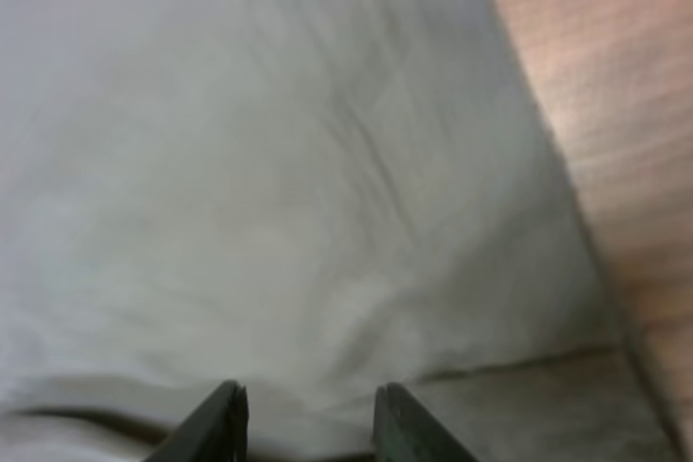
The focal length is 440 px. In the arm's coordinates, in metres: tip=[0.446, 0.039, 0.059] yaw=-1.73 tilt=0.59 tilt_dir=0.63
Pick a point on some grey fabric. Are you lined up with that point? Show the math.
Grey fabric: at (218, 205)
Where the gripper would land: (387, 341)
Offset right in the image ≈ -0.072 m
Offset up in the image ≈ 0.048 m
Image right, in the arm's axes = (cos(yaw), sin(yaw)) = (cos(-1.73), sin(-1.73)) = (-0.159, -0.987)
Image up, in the arm's axes = (-sin(yaw), cos(yaw)) = (0.987, -0.159)
Move = offset right × image right + offset up × image up = -0.072 × (-0.159, -0.987) + 0.048 × (0.987, -0.159) = (0.059, 0.063) m
New position = tip + move = (0.446, 0.039) + (0.059, 0.063) = (0.505, 0.102) m
Length of the move = √(0.059² + 0.063²) = 0.086 m
Lined up (within 0.02 m)? 0.086 ≥ 0.02, so no
